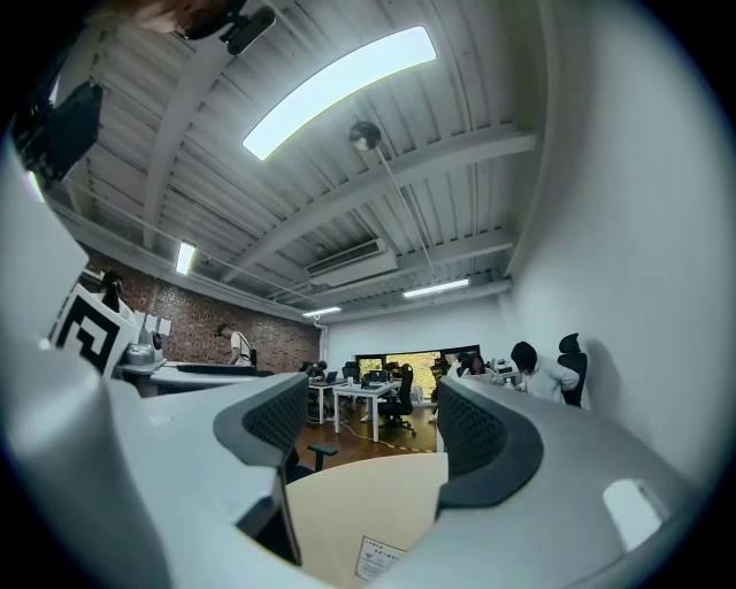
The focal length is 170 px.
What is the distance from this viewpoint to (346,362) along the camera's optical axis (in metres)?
4.79

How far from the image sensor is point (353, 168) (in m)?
1.49

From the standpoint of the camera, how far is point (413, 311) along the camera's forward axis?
4.37 m

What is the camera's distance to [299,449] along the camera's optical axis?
1.71m

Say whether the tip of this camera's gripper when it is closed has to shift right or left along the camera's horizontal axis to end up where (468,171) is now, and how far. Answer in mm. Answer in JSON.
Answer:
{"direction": "right", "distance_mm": 1024}

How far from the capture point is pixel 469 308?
12.218ft

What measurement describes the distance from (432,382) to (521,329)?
7.630ft

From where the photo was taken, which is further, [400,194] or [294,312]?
[294,312]

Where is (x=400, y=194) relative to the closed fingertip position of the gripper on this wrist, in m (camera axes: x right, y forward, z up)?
(0.266, 1.274, 0.931)

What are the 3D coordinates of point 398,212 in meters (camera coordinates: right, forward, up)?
(0.346, 2.049, 1.053)

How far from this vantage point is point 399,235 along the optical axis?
2.46 metres

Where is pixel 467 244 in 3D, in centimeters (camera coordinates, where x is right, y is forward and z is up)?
(147.8, 242.4, 79.6)

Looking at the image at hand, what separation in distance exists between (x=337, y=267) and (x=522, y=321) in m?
3.35

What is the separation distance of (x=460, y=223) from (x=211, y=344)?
5059 millimetres

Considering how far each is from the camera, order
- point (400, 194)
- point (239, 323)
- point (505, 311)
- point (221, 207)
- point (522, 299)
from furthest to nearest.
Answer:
point (239, 323) → point (505, 311) → point (522, 299) → point (221, 207) → point (400, 194)

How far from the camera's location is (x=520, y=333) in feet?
8.81

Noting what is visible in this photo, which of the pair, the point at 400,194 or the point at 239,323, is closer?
the point at 400,194

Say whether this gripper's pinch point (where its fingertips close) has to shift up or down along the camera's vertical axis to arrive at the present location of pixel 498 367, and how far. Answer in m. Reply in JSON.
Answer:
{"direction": "down", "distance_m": 1.171}

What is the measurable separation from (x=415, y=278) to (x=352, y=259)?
189.5 centimetres

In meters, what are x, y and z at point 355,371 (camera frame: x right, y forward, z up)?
(-0.408, 4.593, -2.052)

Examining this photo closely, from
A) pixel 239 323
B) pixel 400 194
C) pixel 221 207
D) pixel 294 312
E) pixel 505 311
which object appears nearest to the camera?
pixel 400 194

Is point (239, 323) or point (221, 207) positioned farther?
point (239, 323)

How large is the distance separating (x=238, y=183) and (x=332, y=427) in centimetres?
372.8

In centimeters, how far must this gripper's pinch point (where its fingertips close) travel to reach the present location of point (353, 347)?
503.9

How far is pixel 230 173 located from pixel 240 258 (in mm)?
1627

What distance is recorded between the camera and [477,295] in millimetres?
3241

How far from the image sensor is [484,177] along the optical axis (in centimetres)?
148.9
